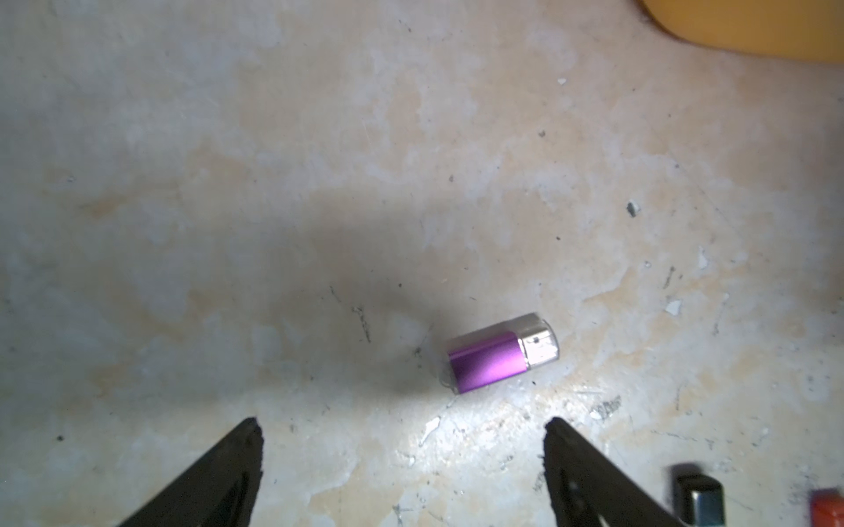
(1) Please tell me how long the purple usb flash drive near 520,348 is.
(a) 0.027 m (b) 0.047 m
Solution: (b) 0.047 m
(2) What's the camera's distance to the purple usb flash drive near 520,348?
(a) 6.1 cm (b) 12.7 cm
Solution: (b) 12.7 cm
